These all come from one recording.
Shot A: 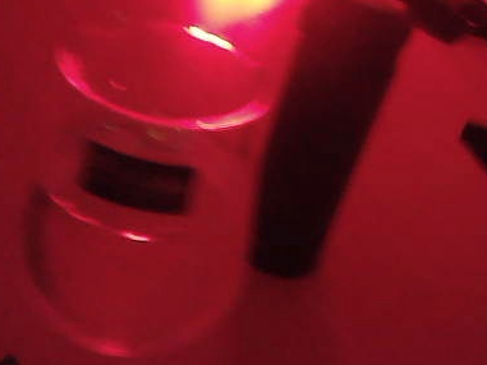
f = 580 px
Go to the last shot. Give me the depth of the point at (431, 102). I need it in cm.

68.1

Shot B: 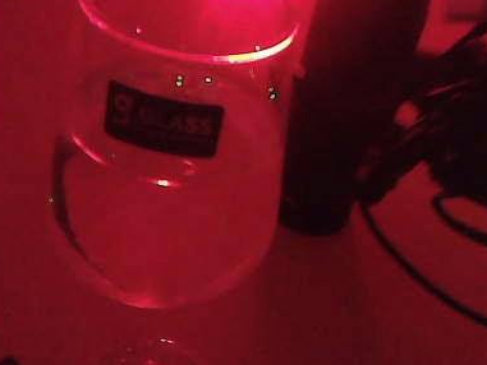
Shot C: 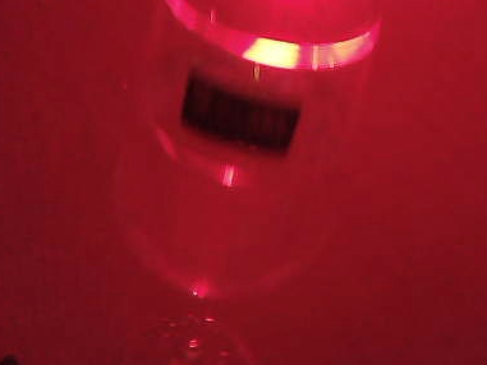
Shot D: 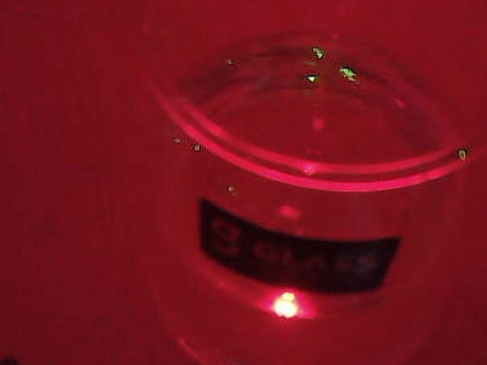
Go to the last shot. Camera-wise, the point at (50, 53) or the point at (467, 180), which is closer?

point at (467, 180)

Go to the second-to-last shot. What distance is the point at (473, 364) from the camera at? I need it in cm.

34.2

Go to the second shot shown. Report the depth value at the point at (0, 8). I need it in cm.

58.3

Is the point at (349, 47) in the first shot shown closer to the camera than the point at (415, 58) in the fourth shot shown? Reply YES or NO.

YES

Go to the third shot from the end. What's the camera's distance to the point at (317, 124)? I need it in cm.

35.6

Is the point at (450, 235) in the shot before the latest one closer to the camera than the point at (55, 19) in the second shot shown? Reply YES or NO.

YES

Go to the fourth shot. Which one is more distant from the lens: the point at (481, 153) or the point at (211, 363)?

point at (481, 153)

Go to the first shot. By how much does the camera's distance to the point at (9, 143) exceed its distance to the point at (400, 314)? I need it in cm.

6.8

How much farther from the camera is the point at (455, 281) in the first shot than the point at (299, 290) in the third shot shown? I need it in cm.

9.1

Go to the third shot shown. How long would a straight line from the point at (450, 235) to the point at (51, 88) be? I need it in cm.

32.2

